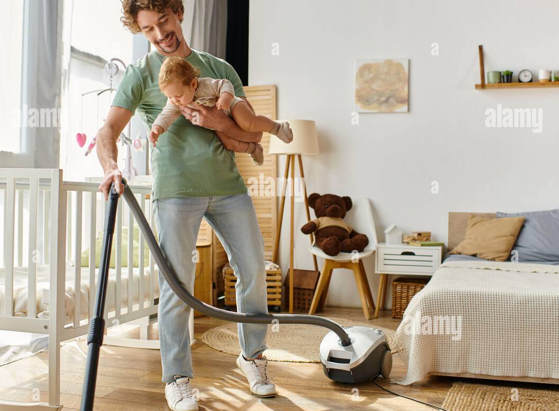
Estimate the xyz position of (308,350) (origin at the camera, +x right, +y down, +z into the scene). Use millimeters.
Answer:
(140, 693, 2803)

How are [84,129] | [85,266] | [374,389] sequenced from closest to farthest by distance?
[374,389], [85,266], [84,129]

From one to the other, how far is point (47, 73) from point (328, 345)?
188cm

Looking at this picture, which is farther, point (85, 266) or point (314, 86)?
point (314, 86)

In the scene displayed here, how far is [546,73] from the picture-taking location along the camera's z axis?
3688mm

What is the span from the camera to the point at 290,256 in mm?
3971

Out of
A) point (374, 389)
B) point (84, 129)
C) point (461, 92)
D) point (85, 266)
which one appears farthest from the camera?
point (461, 92)

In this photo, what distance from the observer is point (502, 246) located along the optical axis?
11.3 ft

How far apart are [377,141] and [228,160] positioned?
2.25 metres

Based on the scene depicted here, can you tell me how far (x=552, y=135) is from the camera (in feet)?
12.3

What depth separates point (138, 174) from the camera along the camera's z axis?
11.8 feet

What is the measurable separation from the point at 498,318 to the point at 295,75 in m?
2.54

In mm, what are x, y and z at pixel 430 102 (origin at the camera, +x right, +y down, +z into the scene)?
(1012, -690, 3978)

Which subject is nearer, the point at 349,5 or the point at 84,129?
the point at 84,129

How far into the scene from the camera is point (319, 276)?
4.01 metres

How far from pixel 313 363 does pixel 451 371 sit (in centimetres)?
60

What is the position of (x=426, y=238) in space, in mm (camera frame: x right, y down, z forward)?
(949, 214, 3812)

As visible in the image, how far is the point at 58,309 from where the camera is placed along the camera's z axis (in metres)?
1.94

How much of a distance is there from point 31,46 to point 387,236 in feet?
7.87

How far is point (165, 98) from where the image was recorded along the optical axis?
6.34 ft

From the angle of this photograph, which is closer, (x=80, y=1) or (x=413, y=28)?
(x=80, y=1)

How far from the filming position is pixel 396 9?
13.3ft

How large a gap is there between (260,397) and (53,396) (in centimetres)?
70
